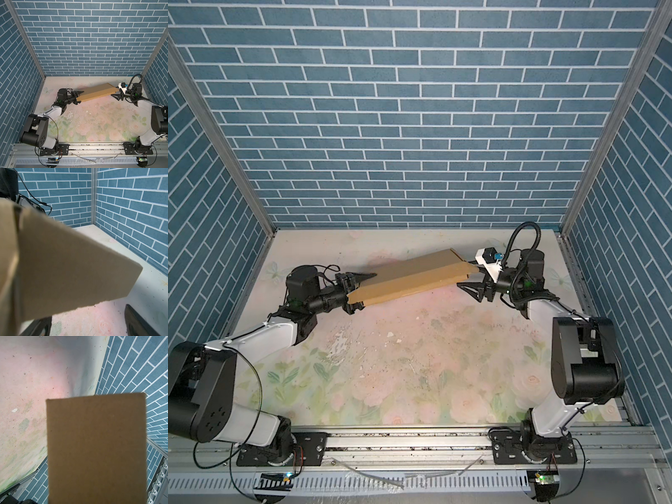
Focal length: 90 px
the surface at 34,411 observed depth = 26.9 cm
far object the surface at 7,442 vs the surface at 148,354 = the surface at 148,354
the surface at 113,387 depth value = 63.4 cm
